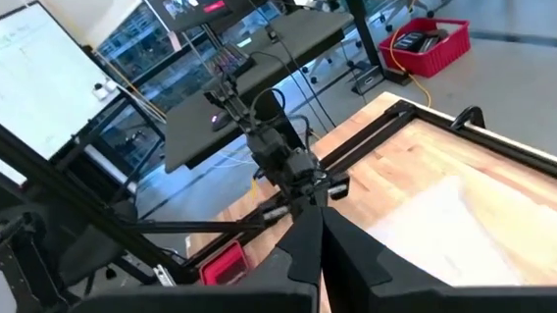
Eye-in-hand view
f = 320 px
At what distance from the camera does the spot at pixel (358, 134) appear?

2.9 ft

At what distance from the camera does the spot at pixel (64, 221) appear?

6.0 ft

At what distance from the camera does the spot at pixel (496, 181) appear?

1.9 ft

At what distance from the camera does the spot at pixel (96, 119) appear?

9.6 ft

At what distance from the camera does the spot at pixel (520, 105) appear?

5.7 ft

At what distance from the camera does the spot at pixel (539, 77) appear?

6.0 ft

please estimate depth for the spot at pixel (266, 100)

3.5 ft

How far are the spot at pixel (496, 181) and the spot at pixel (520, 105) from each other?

5.1 ft

